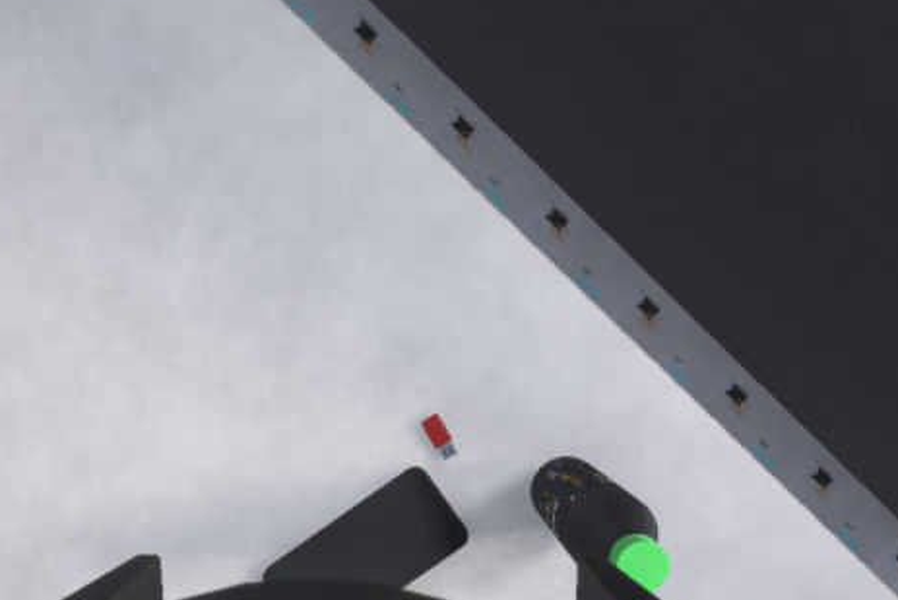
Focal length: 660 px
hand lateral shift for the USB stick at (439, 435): Right: 34 mm
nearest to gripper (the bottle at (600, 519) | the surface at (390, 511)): The bottle at (600, 519)
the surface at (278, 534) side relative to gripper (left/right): Left
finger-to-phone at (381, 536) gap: 379 mm
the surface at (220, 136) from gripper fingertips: 442 mm
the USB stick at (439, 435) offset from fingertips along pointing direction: 362 mm
